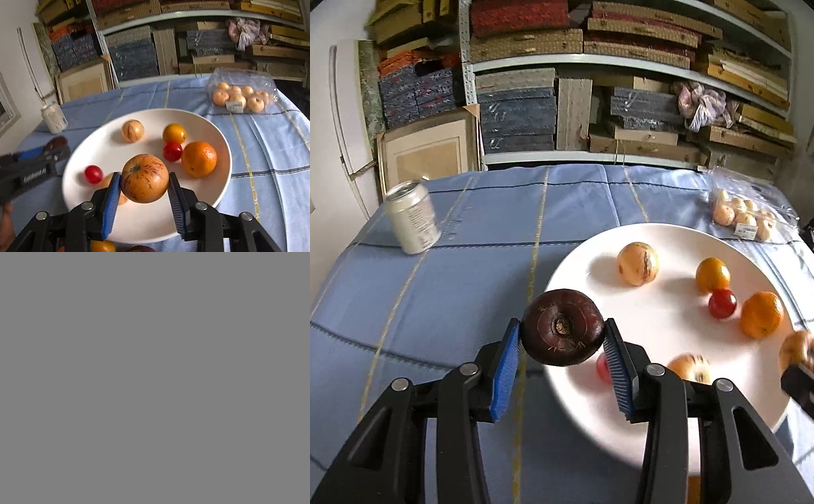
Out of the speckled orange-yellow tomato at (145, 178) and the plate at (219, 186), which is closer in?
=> speckled orange-yellow tomato
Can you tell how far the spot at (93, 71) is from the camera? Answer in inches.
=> 48.3
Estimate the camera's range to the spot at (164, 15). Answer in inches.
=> 38.0
